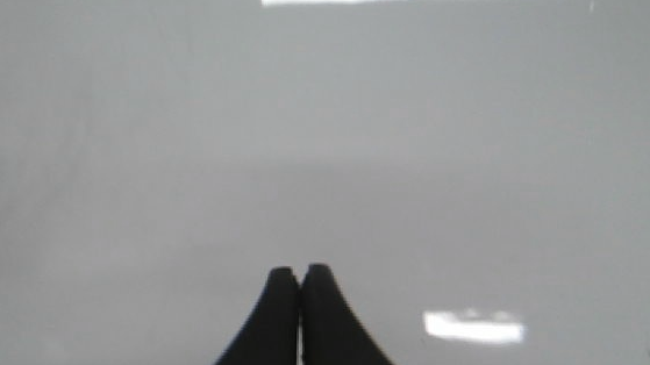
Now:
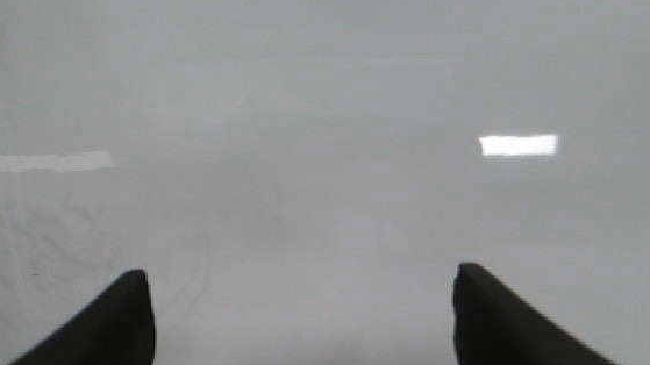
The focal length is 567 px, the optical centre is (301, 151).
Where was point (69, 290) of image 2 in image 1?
out of view
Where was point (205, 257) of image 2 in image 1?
[92, 133]
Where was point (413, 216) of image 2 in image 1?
[356, 90]
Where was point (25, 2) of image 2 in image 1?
out of view
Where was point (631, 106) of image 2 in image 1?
out of view
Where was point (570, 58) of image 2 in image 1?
out of view
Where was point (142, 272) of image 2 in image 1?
on the gripper
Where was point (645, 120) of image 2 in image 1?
out of view
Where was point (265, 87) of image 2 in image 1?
out of view
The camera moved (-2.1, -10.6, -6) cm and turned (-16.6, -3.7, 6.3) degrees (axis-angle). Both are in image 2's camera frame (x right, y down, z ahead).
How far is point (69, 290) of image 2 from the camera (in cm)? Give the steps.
In image 1: out of view, so can't triangulate
Depth ≈ 27.4 cm
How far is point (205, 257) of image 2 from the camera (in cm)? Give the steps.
In image 1: (92, 133)
Lens distortion: small
Corrected for the turn = (92, 133) rotated by (16.6, 3.7, -6.3) degrees = (114, -13)
Shift in y = -13 − 257 = -270 px
Pixels from centre = -13 − 151 = -164 px
Depth = (focal length × move down − pixels from centre × move ahead) ÷ shift = (567 × (-10.6) − (-164) × (-6)) ÷ (-270) = (-6010.2 − 984) ÷ (-270) = -6994.2 ÷ (-270) = 25.9 cm
